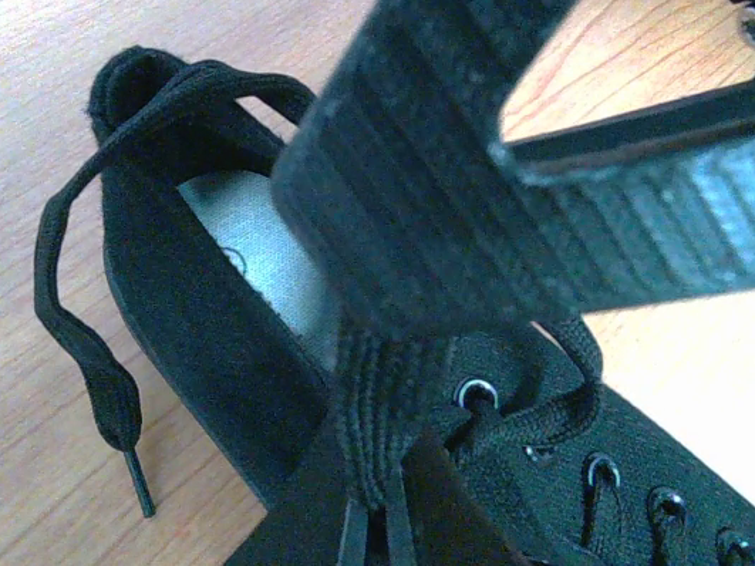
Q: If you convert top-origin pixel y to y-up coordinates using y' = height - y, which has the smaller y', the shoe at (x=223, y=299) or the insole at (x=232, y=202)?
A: the shoe
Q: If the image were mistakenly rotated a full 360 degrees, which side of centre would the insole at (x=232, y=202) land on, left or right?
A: left
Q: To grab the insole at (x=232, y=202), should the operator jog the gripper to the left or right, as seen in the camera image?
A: left
